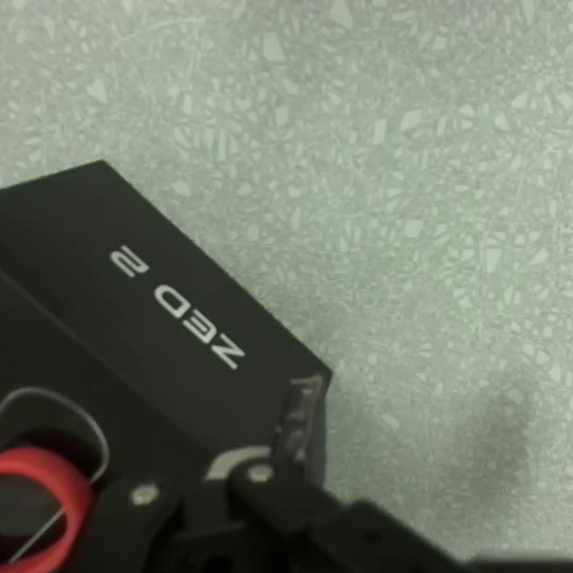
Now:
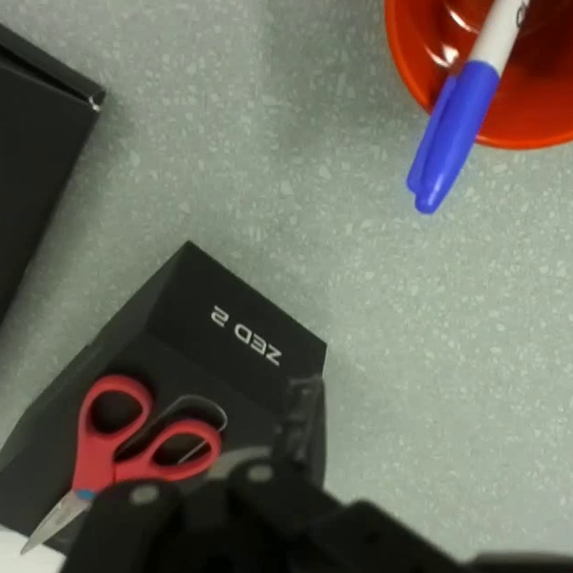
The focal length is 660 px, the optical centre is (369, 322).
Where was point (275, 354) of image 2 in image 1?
[231, 351]
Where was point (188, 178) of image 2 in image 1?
[105, 33]
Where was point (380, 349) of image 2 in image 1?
[422, 383]
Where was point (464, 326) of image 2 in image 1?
out of view
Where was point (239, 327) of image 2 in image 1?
[165, 291]
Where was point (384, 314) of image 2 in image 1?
[433, 310]
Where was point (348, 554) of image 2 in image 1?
on the gripper
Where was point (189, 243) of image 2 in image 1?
[101, 163]
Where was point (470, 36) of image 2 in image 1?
out of view
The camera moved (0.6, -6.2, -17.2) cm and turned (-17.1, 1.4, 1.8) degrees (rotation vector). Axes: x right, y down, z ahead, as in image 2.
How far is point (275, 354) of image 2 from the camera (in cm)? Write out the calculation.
Match in image 1: (231, 351)
Lens distortion: small
Without the rotation = (231, 351) rotated by (17.1, -1.4, -1.8) degrees = (207, 155)
Disparity in y = 155 − 354 = -199 px
Pixels from centre = 155 − 322 = -167 px
Depth = (focal length × move down − pixels from centre × move ahead) / disparity = (660 × (-6.2) − (-167) × (-17.2)) / (-199) = (-4092 − 2872.4) / (-199) = -6964.4 / (-199) = 35.0 cm
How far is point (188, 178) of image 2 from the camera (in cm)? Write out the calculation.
Match in image 1: (105, 33)
Lens distortion: small
Without the rotation = (105, 33) rotated by (17.1, -1.4, -1.8) degrees = (14, -241)
Disparity in y = -241 − 178 = -419 px
Pixels from centre = -241 − 322 = -563 px
Depth = (focal length × move down − pixels from centre × move ahead) / disparity = (660 × (-6.2) − (-563) × (-17.2)) / (-419) = (-4092 − 9683.6) / (-419) = -13775.6 / (-419) = 32.9 cm
